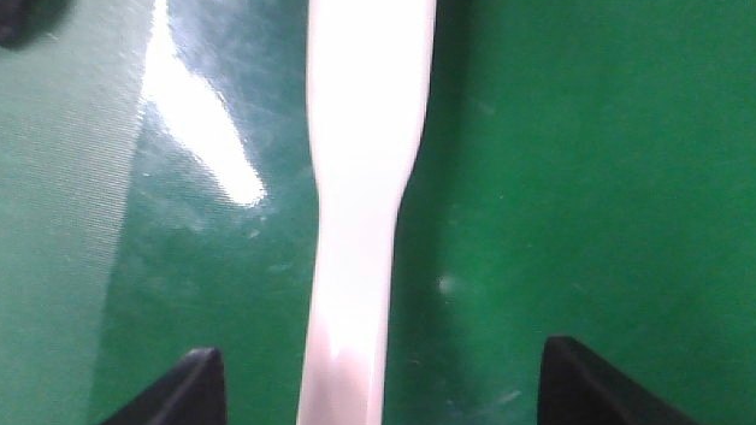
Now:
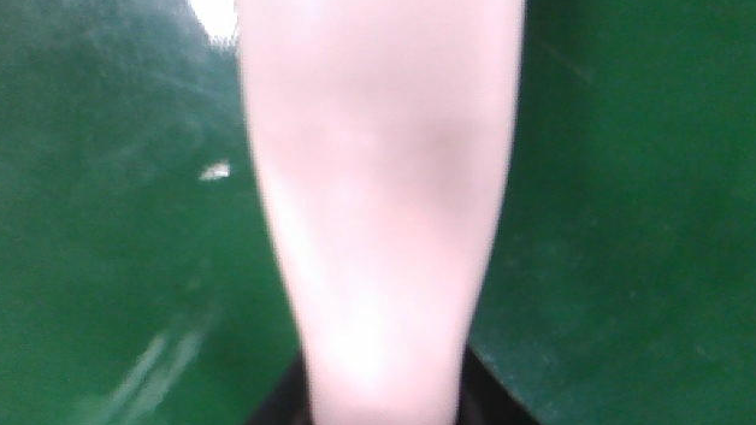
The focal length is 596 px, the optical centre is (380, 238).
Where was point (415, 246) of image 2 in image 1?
[386, 148]
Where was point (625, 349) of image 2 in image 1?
[531, 290]
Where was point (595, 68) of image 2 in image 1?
[496, 105]
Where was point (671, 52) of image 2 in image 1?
[539, 98]
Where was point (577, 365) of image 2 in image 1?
[499, 300]
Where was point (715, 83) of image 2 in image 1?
[567, 116]
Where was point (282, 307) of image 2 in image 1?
[304, 256]
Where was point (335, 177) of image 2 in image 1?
[347, 109]
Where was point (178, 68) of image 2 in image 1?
[255, 100]
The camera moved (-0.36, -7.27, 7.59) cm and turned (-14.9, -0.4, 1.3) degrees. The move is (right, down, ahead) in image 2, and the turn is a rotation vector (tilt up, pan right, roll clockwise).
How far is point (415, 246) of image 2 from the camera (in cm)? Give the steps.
Same point in image 1: (386, 148)
Lens distortion: small
Corrected for the turn = (386, 148) rotated by (14.9, 0.4, -1.3) degrees = (387, -21)
Disparity in y = -21 − 246 = -267 px
Pixels from centre = -21 − 238 = -259 px
Depth = (focal length × move down − pixels from centre × move ahead) ÷ disparity = (596 × (-7.27) − (-259) × 7.59) ÷ (-267) = (-4332.92 − (-1965.81)) ÷ (-267) = -2367.11 ÷ (-267) = 8.9 cm
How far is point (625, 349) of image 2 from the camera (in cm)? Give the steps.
Same point in image 1: (531, 290)
Lens distortion: small
Corrected for the turn = (531, 290) rotated by (14.9, 0.4, -1.3) degrees = (537, 130)
Disparity in y = 130 − 349 = -219 px
Pixels from centre = 130 − 238 = -108 px
Depth = (focal length × move down − pixels from centre × move ahead) ÷ disparity = (596 × (-7.27) − (-108) × 7.59) ÷ (-219) = (-4332.92 − (-819.72)) ÷ (-219) = -3513.2 ÷ (-219) = 16.0 cm
